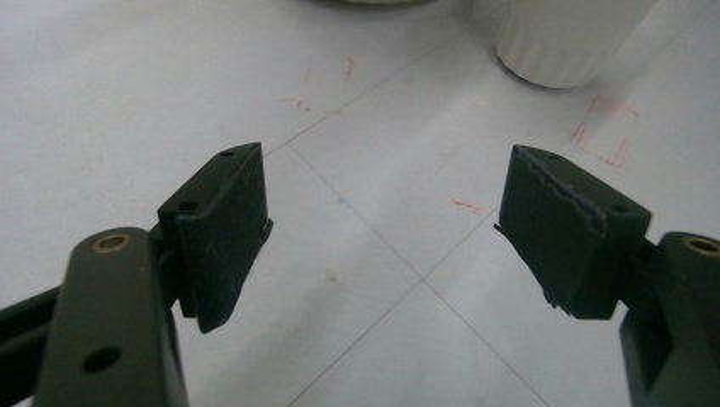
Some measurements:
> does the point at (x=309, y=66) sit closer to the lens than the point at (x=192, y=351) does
No.
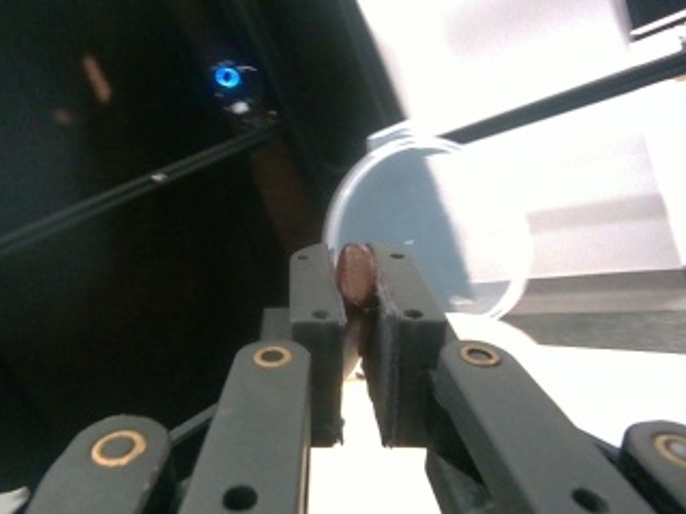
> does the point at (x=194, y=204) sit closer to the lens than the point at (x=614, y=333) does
Yes.
